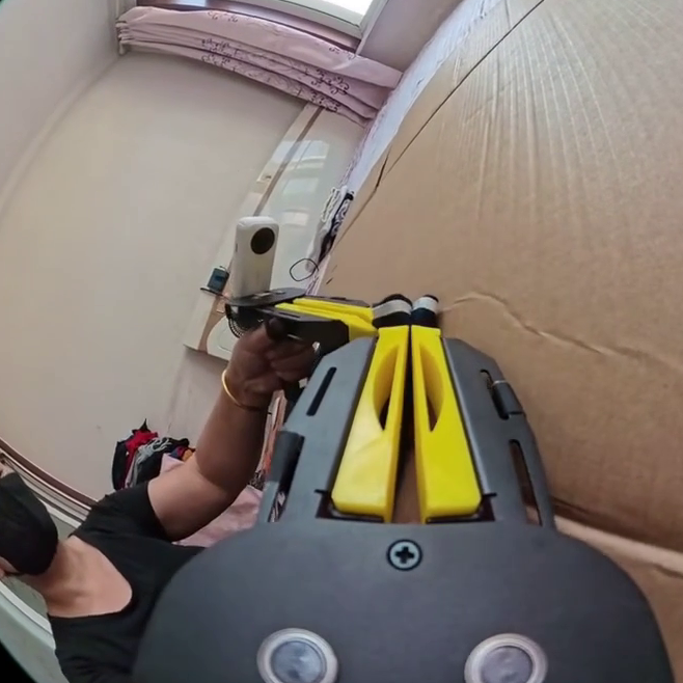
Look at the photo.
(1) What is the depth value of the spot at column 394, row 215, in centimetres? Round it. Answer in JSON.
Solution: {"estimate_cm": 45}
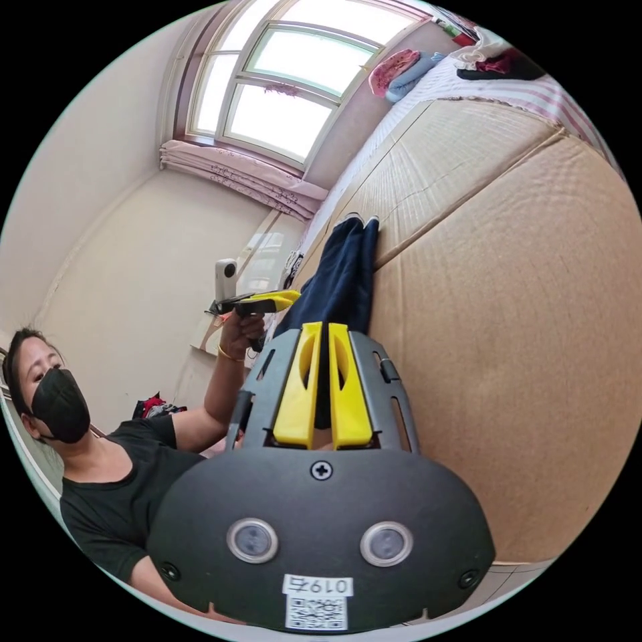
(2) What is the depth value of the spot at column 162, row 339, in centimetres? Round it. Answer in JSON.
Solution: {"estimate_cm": 153}
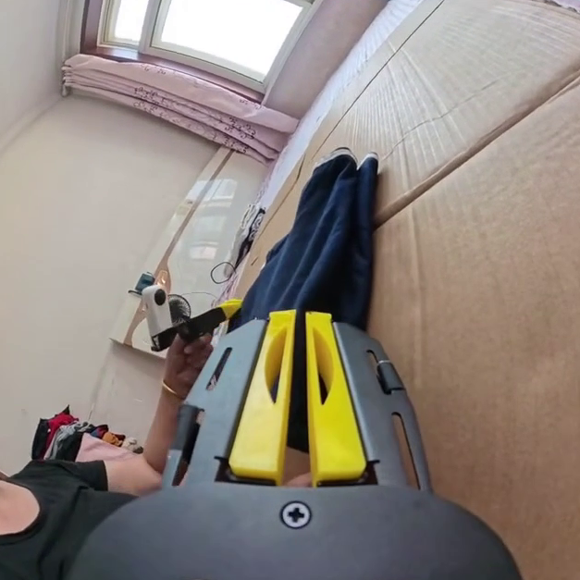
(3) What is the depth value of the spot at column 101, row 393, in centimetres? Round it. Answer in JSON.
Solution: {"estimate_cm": 146}
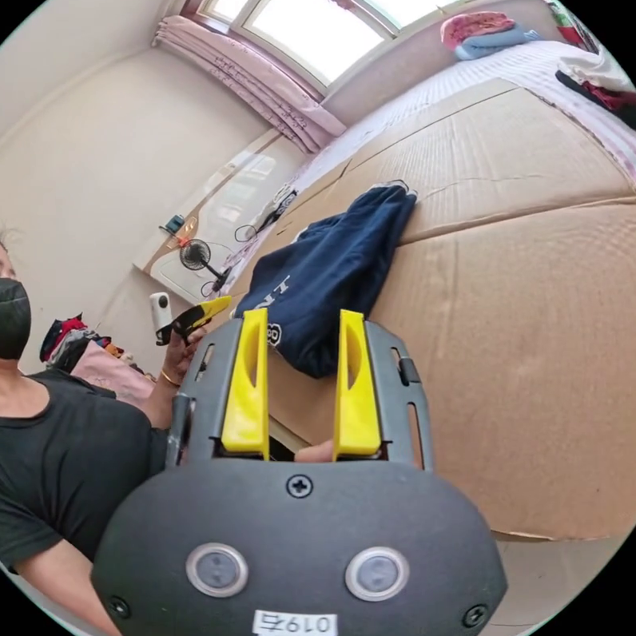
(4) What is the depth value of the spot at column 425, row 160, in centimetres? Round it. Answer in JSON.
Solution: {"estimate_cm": 39}
